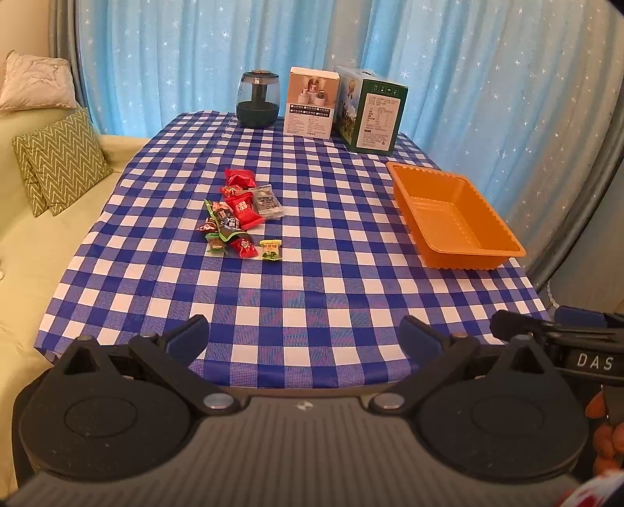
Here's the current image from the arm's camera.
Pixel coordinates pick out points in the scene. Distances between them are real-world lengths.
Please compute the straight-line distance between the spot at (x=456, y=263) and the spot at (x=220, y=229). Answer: Approximately 37.3 cm
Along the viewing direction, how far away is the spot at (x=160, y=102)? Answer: Approximately 107.4 cm
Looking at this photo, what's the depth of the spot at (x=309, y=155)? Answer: Approximately 68.2 cm
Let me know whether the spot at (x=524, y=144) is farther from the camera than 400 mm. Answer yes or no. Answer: Yes
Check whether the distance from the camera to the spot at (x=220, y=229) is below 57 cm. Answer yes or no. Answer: Yes
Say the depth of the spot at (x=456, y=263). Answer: Approximately 42.6 cm
